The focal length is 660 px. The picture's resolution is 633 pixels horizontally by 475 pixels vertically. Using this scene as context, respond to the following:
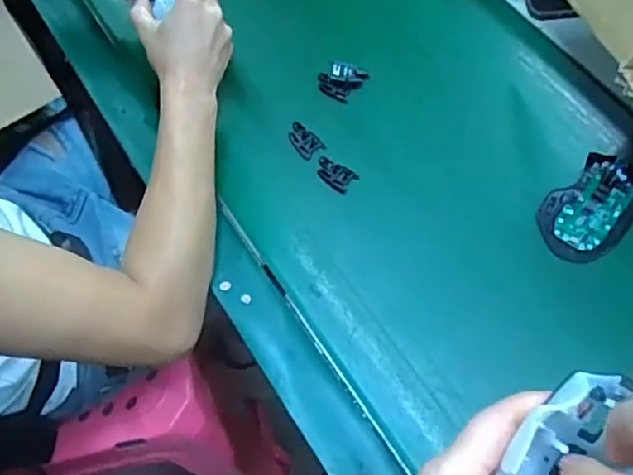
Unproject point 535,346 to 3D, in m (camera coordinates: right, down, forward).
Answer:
(0.194, 0.096, 0.575)

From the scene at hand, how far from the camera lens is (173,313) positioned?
0.56 m

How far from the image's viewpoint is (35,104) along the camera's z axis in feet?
2.73

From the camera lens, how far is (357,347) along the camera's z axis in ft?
1.89

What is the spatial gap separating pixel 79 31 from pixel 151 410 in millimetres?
478

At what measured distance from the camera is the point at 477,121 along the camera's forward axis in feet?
2.23

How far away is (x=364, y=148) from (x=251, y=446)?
73.6 cm

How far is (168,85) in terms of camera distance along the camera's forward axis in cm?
62.1

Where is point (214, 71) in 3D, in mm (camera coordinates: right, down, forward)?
(-99, -162, 643)

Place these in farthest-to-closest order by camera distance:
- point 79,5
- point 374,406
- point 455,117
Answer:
1. point 79,5
2. point 455,117
3. point 374,406

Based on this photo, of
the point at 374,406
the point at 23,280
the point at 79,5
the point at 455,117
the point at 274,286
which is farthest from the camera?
the point at 79,5

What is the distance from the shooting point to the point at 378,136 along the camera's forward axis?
67.6 centimetres

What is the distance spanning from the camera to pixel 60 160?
0.90 m

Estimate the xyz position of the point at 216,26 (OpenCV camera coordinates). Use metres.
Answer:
(-0.096, -0.203, 0.632)

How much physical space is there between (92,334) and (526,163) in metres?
0.43

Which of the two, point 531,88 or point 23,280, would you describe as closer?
point 23,280

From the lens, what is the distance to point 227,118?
27.19 inches

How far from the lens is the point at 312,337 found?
1.923 ft

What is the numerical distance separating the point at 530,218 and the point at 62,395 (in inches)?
21.25

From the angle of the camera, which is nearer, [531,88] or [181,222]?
[181,222]

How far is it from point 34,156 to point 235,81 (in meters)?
0.35

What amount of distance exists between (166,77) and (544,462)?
48.5cm

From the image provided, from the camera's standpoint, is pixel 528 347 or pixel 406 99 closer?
pixel 528 347
